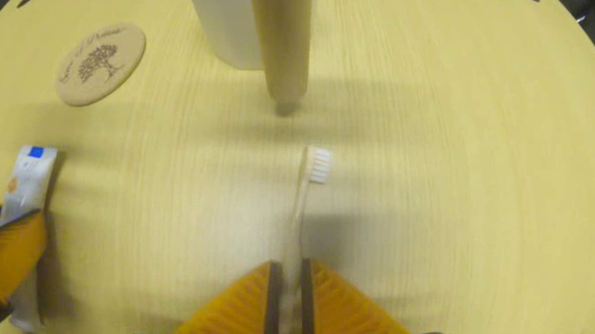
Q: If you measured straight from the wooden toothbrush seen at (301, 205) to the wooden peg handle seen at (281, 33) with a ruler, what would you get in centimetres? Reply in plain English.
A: I get 10.2 cm.
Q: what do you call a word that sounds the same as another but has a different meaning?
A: it's called a homophone.
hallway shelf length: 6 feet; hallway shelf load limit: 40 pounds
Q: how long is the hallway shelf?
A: 6 feet
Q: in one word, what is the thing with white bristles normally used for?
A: brushing
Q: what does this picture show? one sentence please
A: an orange gripper is holding a toothbrush over a light wood-coloured table with a few other items around it.
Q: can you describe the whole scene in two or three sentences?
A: a pale, round-edged table takes up most of the view, with orange gripper fingers at the bottom holding a toothbrush. on the left there's a white tube with a blue mark and a round tan disc with a tree design on it. at the top there's a white object and a blurry tan, peg-like piece.
